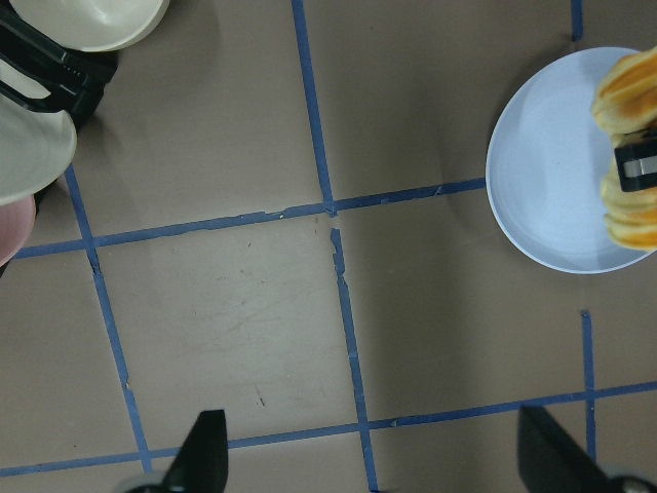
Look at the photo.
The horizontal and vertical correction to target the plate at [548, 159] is 19 cm right and 11 cm up.
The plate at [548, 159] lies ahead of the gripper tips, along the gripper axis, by 30 cm.
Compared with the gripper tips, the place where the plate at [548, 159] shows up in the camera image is higher.
